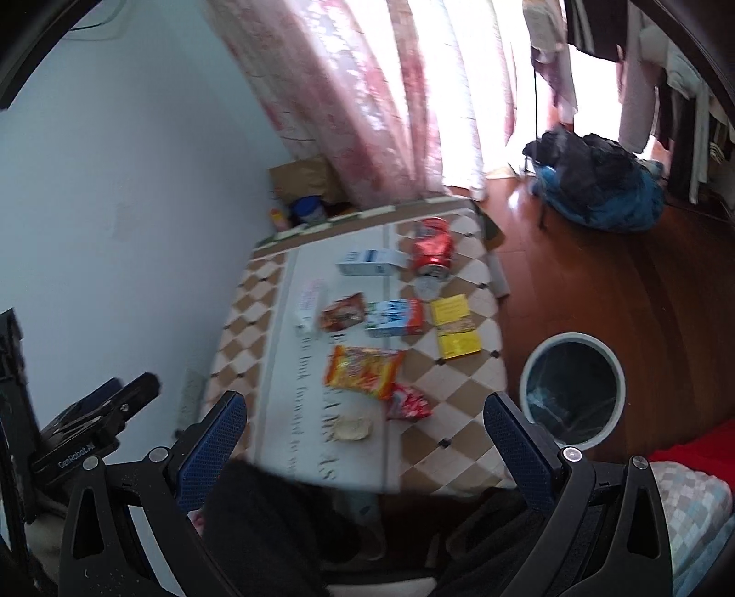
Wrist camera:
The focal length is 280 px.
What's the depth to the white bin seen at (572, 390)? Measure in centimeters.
58.0 cm.

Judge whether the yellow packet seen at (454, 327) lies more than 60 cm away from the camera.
No.

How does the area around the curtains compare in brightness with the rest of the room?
The curtains are brightly backlit, while much of the rest of the room is dim.

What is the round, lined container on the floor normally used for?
It is normally used for holding rubbish.

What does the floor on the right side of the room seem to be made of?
It seems to be made of reddish-brown wood.

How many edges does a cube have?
Twelve edges

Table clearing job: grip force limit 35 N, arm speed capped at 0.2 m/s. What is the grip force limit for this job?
The grip force limit is 35 N.

